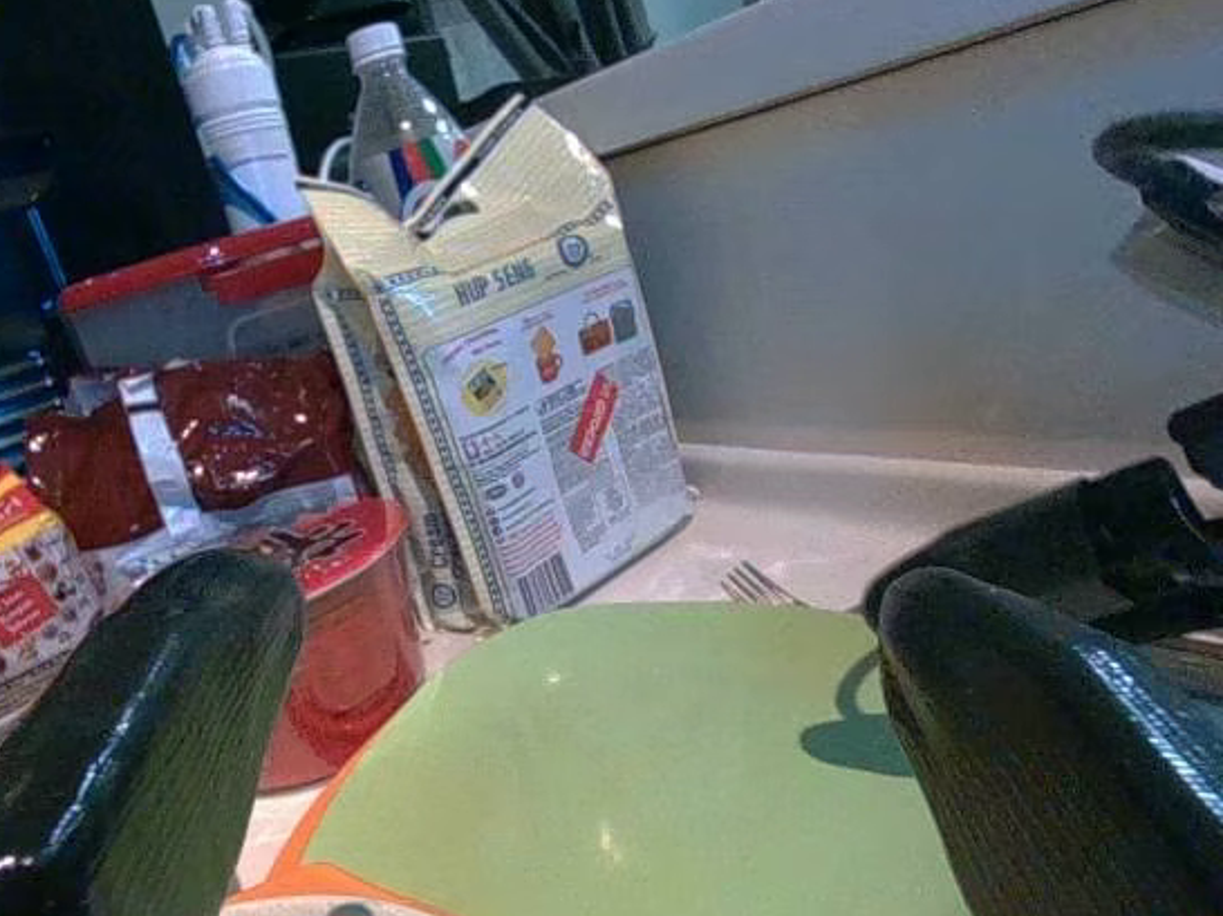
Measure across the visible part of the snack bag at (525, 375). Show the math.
Actual size ≈ 21.9 cm
Opposite edges: (448, 175), (603, 579)
Size in pixels = √((603 - 448)² + (579 - 175)²) = 433 px
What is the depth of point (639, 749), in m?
0.319
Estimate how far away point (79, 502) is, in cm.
43.2
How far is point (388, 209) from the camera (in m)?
0.480
